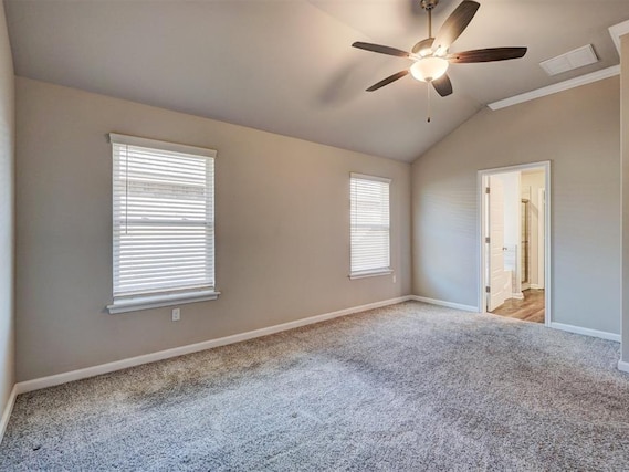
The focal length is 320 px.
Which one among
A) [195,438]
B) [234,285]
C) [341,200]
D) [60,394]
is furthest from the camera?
[341,200]

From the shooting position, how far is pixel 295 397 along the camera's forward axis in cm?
248

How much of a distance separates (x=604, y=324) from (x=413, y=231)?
2807 millimetres

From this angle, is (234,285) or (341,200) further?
(341,200)

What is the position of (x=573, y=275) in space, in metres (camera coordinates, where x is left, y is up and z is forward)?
(-3.21, -0.49, 3.98)

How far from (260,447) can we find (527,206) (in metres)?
7.18

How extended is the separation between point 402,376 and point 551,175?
10.9 ft

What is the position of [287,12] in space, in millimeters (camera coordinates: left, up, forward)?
(214, 1815, 2632)

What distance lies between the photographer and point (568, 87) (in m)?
3.95

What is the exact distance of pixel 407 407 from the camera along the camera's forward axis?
2310 mm

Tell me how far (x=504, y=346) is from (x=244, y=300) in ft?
9.62

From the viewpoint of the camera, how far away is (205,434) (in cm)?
203

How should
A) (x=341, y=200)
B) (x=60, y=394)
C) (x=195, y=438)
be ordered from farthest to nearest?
(x=341, y=200), (x=60, y=394), (x=195, y=438)

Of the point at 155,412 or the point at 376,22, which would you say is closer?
the point at 155,412

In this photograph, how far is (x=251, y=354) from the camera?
10.9ft

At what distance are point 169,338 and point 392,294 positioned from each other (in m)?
3.59

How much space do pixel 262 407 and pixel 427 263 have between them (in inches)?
160

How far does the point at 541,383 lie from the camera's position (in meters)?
2.66

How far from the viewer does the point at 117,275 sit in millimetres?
2956

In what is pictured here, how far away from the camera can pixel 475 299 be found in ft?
16.2

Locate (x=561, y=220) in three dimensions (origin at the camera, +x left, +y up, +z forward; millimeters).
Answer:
(-3131, 196, 4067)

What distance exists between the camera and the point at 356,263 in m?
4.99

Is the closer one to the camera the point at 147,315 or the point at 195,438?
the point at 195,438
